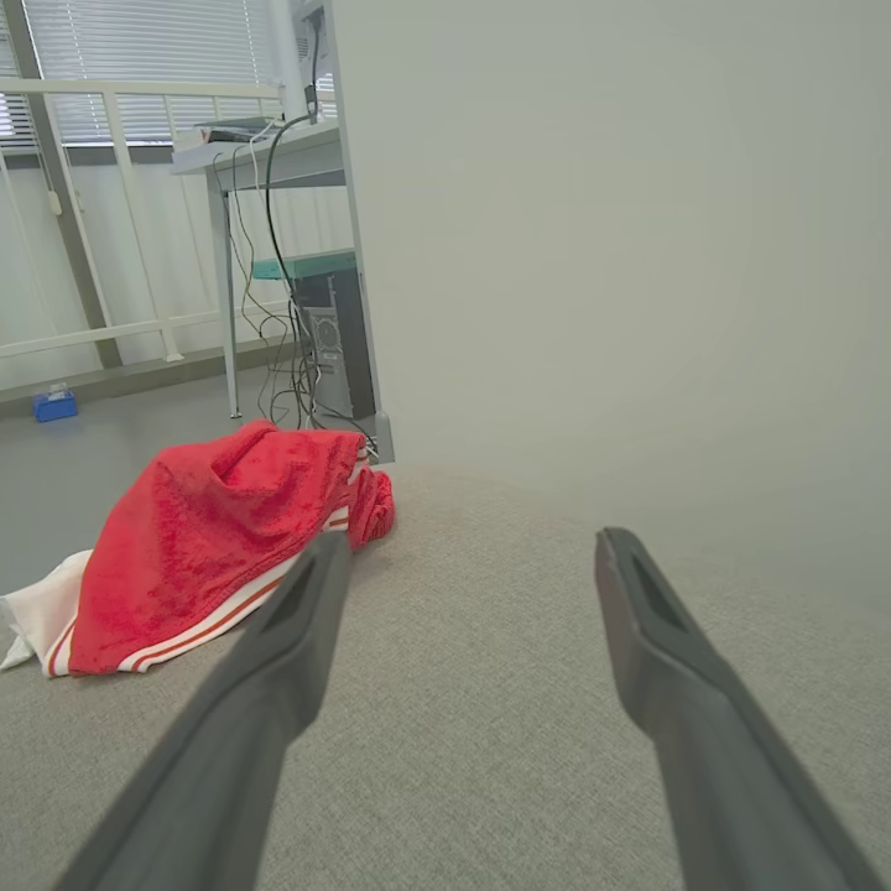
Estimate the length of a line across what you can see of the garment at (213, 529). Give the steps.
Actual size ≈ 19.1 cm
Edges: (77, 612), (363, 438)
Size in pixels = √((363 − 77)² + (612 − 438)²) = 335 px
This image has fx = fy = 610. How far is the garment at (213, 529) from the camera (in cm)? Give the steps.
Distance = focal length × actual size / size in pixels = 610 × 19.1 / 335 = 34.8 cm
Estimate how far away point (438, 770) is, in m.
0.248
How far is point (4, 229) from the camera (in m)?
1.729
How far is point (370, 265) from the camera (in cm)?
103.6
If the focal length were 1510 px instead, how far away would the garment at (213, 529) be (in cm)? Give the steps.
Distance = focal length × actual size / size in pixels = 1510 × 19.1 / 335 = 86.1 cm
